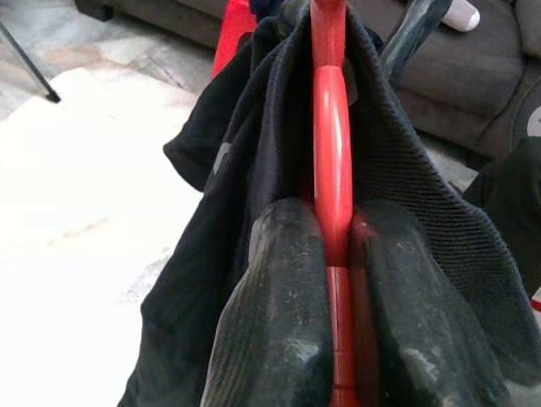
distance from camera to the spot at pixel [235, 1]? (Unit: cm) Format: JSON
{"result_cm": 101.1}

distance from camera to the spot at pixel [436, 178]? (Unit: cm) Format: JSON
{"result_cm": 10.1}

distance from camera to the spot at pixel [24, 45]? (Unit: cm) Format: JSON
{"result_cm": 129.6}

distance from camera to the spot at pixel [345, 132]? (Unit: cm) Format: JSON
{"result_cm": 9.5}

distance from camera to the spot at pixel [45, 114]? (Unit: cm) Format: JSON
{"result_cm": 112.7}

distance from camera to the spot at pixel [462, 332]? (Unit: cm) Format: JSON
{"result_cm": 5.8}

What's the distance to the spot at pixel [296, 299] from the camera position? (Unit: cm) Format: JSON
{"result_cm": 6.1}

